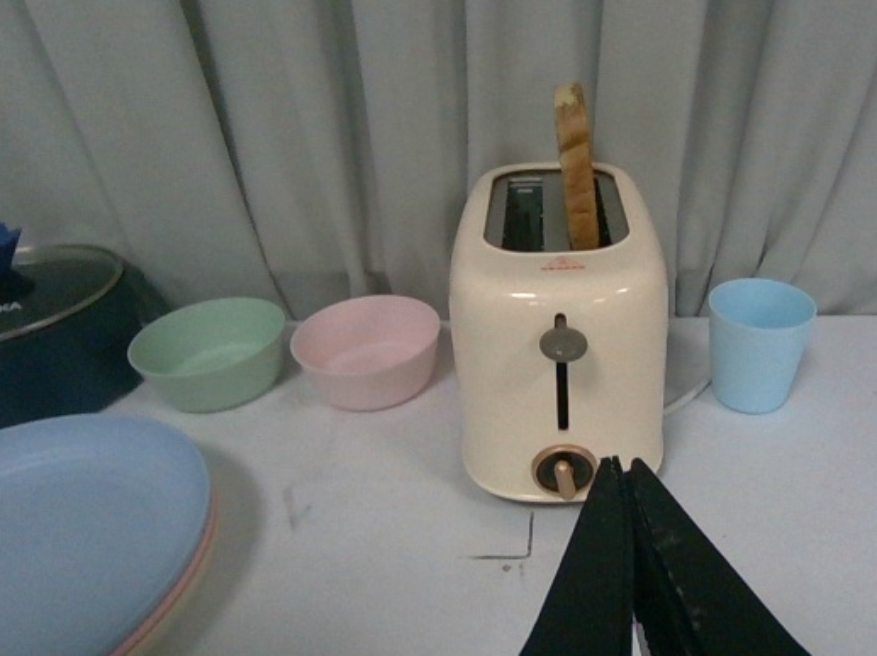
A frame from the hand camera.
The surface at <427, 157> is 6.6 inches above the table.
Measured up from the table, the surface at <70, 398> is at 0.7 inches.
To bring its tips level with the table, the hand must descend 10.2 inches.
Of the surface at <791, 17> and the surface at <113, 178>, the surface at <791, 17> is higher.
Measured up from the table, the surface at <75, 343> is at 2.4 inches.
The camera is 13.0 inches above the table.
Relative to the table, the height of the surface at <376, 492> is 0.0 inches.
